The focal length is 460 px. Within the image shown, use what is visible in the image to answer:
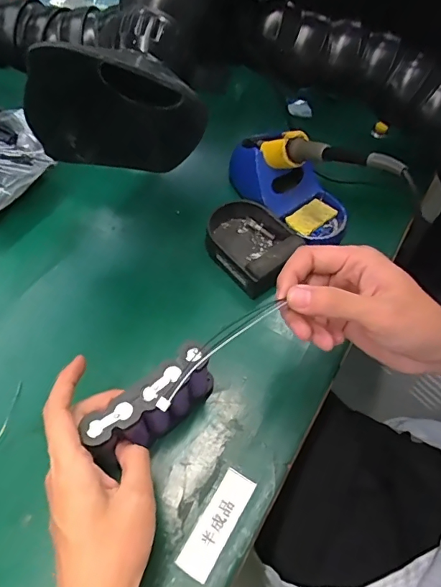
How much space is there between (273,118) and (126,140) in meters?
0.362

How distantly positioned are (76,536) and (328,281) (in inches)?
9.23

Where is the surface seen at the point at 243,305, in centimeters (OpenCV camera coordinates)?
(2.4, 1.2, 47.2)

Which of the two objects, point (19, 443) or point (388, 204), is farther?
point (388, 204)

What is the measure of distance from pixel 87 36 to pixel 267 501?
485 mm

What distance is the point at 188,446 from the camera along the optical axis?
0.392m

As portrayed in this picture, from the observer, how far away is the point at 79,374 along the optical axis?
33.5 cm

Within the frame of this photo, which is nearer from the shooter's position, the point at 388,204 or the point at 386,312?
the point at 386,312

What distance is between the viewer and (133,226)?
0.555 metres

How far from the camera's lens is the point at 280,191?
52.1 centimetres

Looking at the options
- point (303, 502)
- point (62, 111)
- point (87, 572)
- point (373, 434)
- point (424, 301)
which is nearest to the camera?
point (87, 572)

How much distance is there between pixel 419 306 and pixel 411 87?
280 millimetres

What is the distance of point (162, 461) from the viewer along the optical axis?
0.385m

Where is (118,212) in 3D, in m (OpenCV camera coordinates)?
(-0.123, -0.097, 0.551)

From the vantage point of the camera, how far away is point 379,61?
1.541ft

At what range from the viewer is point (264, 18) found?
18.30 inches

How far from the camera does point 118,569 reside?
0.893ft

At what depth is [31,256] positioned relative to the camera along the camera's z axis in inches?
20.50

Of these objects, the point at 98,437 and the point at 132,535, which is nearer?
the point at 132,535

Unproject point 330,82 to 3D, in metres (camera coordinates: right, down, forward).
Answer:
(0.119, -0.229, 0.496)

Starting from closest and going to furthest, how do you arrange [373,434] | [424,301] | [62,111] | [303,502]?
1. [424,301]
2. [62,111]
3. [303,502]
4. [373,434]

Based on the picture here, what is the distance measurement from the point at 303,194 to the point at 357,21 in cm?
18.2

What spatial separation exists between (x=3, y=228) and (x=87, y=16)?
246 millimetres
